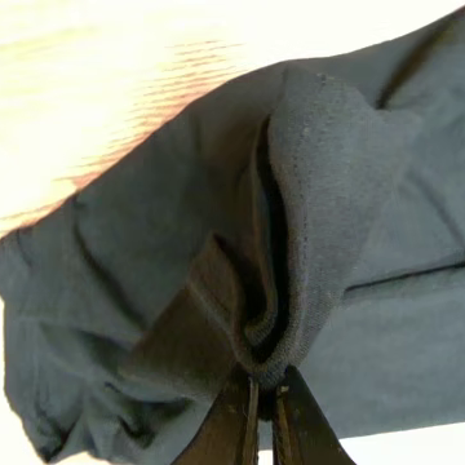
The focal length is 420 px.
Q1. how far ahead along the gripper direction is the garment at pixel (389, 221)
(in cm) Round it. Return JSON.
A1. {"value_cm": 18}

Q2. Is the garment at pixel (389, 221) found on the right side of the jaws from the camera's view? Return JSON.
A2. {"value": true}

